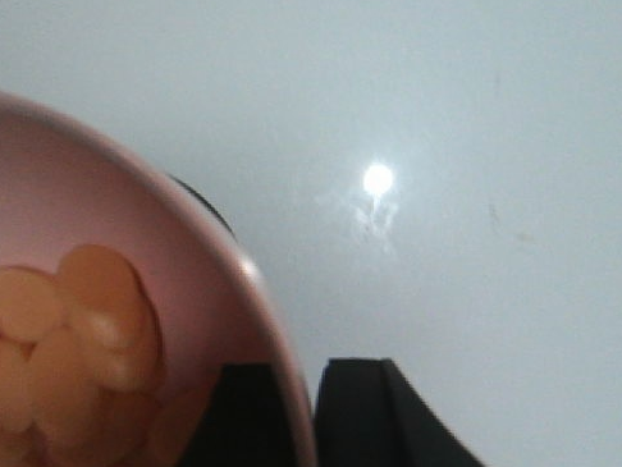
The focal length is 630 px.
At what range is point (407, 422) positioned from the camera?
8.9 cm

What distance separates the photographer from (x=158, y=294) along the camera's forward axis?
0.141 metres

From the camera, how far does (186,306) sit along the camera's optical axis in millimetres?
139

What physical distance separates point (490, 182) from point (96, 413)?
29.5 centimetres

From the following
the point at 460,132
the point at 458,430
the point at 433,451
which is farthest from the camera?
the point at 460,132

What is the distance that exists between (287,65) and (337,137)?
64 mm

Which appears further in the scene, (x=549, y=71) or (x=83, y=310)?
(x=549, y=71)

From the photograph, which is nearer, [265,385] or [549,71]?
[265,385]

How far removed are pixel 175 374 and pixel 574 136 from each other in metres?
0.328

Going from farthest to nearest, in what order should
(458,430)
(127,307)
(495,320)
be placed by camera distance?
(495,320) > (458,430) > (127,307)

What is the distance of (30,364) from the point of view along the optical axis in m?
0.145

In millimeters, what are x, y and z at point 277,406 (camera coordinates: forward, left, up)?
(95, 5, -26)

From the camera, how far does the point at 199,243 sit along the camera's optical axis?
0.442 ft

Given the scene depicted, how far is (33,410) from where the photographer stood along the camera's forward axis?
144 mm

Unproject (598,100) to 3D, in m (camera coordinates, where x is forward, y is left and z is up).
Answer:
(0.403, -0.180, 0.083)

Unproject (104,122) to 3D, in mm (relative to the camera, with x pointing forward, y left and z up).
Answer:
(408, 134, 72)

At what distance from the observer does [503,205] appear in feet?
1.236

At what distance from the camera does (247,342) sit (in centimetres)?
13.7

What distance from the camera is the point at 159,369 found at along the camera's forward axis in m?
0.144

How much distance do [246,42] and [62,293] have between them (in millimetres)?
321

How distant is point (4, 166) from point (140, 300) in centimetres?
3.9

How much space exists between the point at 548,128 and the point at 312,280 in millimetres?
176
